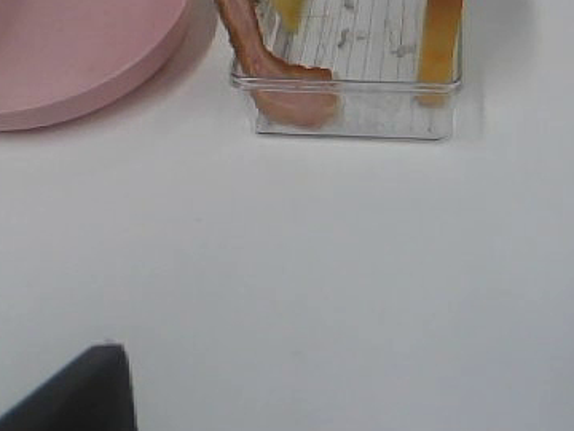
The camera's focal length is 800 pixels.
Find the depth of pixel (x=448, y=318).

Its depth is about 39.4 centimetres.

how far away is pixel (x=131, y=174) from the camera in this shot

47.8 centimetres, roughly.

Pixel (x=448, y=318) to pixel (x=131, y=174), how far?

It's about 20.5 centimetres.

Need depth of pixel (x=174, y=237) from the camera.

Maybe 44.5 centimetres.

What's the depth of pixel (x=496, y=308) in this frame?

Estimated at 39.4 centimetres.

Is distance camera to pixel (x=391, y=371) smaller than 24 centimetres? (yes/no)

no

